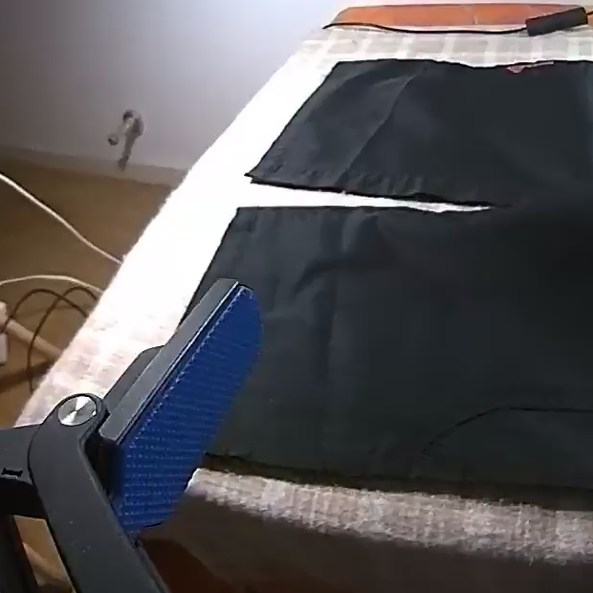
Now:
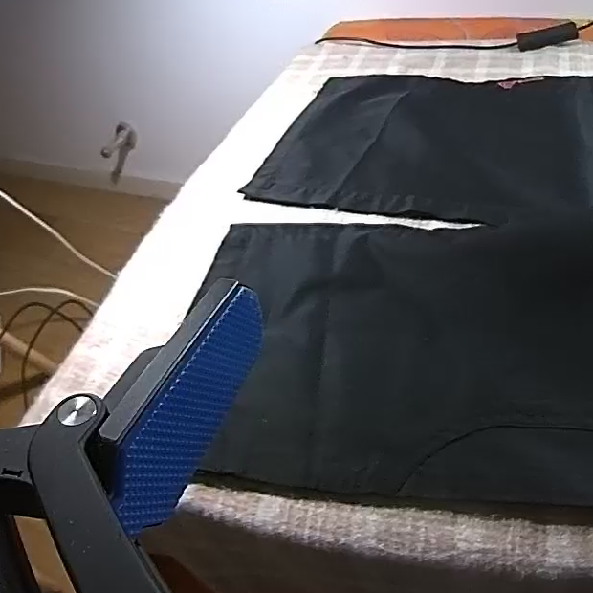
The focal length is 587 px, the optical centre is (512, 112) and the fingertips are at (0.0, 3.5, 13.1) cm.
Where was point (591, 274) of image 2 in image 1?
out of view
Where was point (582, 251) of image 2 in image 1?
out of view
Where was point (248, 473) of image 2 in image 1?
[254, 457]
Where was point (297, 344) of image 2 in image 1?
[306, 325]
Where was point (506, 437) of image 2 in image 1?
[519, 419]
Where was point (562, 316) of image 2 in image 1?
[575, 297]
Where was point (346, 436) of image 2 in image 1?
[356, 417]
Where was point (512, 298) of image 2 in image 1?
[523, 280]
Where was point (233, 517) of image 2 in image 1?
[238, 502]
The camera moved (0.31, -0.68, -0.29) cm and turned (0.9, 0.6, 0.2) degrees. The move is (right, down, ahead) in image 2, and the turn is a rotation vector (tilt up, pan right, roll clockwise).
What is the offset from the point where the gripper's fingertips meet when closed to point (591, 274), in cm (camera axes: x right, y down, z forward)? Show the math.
In image 1: out of view, so can't triangulate
Estimated depth ~ 31.1 cm
Right of the camera ~ 4.3 cm
Down from the camera ~ 8.8 cm
From the fingertips = (right, down, depth) - fingertips = (4.3, 8.8, 31.1) - (0.0, 3.5, 13.1) = (4.3, 5.3, 18.0) cm
If I closed now, would that point be between the fingertips? no
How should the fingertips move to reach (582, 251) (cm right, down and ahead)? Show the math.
In image 1: out of view, so can't triangulate
Estimated depth ~ 32.2 cm
Right of the camera ~ 3.9 cm
Down from the camera ~ 7.8 cm
From the fingertips = (right, down, depth) - fingertips = (3.9, 7.8, 32.2) - (0.0, 3.5, 13.1) = (3.9, 4.3, 19.1) cm
If I closed now, would that point be between the fingertips? no
